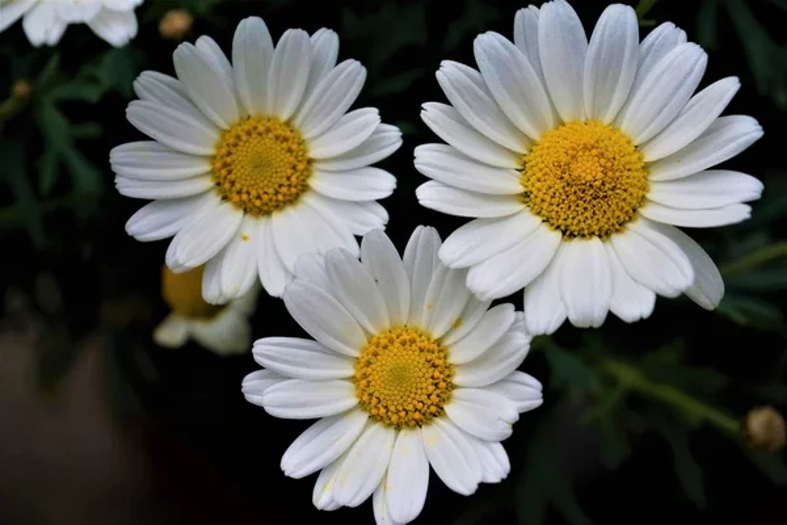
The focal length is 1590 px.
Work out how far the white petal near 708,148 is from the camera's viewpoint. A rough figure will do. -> 18 centimeters.
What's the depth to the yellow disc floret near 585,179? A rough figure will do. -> 19 centimeters.
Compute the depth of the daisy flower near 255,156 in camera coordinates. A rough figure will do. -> 20 centimeters.
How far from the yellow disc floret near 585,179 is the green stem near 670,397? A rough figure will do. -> 5 centimeters.
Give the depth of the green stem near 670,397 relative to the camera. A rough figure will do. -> 22 centimeters.
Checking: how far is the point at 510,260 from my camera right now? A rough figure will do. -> 18 centimeters.
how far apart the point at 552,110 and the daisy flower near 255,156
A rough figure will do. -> 4 centimeters.
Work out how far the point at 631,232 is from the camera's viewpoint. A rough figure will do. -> 19 centimeters.
